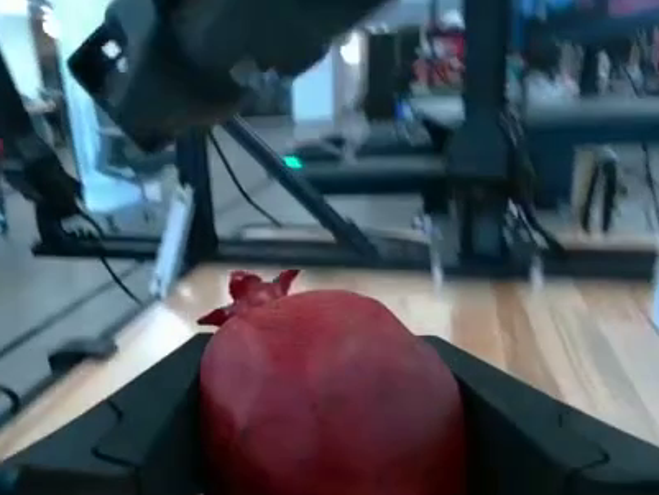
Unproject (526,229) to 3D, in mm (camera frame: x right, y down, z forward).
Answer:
(229, -21, 659)

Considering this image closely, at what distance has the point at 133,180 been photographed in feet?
12.47

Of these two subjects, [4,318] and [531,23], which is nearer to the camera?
[531,23]

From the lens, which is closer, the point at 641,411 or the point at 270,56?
the point at 270,56

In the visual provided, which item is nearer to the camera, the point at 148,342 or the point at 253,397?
the point at 253,397

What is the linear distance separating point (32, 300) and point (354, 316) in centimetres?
311.7

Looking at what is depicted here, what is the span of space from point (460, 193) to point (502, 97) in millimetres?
114

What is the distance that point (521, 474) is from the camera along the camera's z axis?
2.77 inches

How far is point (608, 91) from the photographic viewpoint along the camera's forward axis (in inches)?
52.63

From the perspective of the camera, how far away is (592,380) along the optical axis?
1.421 ft

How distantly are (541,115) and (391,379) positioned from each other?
105.9 cm

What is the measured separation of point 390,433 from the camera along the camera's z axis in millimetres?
76

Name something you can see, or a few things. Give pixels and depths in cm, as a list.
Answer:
- dark red fruit [332,411]: 7.5 cm

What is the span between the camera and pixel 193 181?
682 millimetres

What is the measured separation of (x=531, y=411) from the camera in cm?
7.4

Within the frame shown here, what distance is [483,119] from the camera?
586 mm

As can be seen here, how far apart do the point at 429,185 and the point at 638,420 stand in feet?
2.19

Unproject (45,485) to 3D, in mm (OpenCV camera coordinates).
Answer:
(-21, 18, 37)
